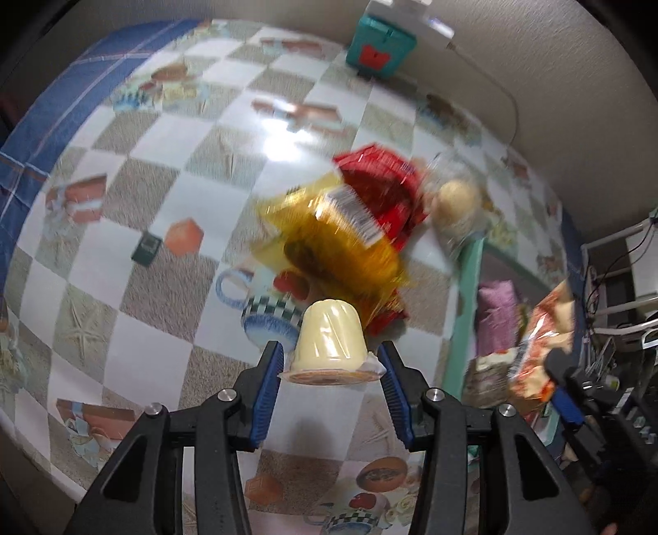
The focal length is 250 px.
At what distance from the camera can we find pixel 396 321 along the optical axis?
0.204 meters

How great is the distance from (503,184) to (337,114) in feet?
0.923

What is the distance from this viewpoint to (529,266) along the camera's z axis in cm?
28.9

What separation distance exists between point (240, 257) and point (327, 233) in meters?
0.066

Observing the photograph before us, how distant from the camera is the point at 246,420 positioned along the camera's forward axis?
0.228ft

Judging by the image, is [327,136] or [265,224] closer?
[265,224]

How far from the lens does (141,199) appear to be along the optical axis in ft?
0.517

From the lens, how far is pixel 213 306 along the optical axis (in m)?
0.164

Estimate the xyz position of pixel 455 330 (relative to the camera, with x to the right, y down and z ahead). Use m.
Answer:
(0.121, 0.045, 0.217)

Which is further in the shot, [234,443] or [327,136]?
[327,136]

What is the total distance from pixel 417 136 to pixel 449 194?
4.40 inches

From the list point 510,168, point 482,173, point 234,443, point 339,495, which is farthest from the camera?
point 510,168

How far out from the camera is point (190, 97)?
0.184 metres

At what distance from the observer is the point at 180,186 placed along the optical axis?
170mm

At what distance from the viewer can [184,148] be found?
175 millimetres

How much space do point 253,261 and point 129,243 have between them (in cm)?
10.5

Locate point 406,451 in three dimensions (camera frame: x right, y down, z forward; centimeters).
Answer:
(7.1, 15.4, 18.5)

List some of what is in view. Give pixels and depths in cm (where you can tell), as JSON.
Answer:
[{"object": "pale yellow pudding cup", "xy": [331, 350], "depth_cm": 9.5}, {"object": "checked tablecloth", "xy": [136, 354], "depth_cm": 13.9}, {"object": "tray", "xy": [469, 288], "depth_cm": 20.9}, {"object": "red packet", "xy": [383, 189], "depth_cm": 18.6}, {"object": "yellow wrapped snack", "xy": [329, 243], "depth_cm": 16.2}, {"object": "clear-bagged bun", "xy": [455, 204]}]
